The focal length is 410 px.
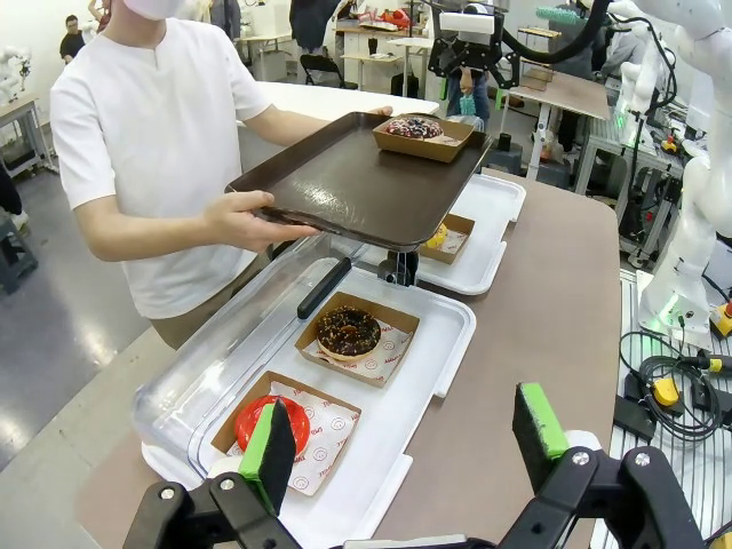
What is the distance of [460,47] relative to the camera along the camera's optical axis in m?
0.554

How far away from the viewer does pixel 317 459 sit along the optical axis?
46.4 cm

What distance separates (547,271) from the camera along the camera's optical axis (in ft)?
2.466

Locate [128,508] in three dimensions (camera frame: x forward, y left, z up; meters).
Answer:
(0.395, 0.290, -0.279)

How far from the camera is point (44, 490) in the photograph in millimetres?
1091

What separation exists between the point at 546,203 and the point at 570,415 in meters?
0.601

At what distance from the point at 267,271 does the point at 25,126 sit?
4.145 m

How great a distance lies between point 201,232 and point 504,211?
0.670 m

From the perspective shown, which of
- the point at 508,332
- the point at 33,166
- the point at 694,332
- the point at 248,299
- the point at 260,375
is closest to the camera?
the point at 248,299

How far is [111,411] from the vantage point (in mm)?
1408

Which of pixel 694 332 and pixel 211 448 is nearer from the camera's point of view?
pixel 211 448

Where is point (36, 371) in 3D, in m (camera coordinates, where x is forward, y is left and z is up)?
(1.509, 1.580, -0.435)

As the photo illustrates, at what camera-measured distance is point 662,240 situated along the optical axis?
7.218 feet

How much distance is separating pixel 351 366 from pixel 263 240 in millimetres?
210

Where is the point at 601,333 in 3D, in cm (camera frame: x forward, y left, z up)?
(63.2, -40.5, -9.1)

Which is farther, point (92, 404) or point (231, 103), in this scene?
point (92, 404)

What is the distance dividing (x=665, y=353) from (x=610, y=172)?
6.514 ft

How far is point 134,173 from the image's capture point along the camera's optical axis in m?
0.537

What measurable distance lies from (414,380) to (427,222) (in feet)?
0.711

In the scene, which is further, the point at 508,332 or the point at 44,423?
the point at 44,423

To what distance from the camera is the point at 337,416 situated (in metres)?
0.509

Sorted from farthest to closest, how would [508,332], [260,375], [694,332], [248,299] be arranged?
[694,332]
[508,332]
[260,375]
[248,299]

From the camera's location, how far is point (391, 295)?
26.23 inches
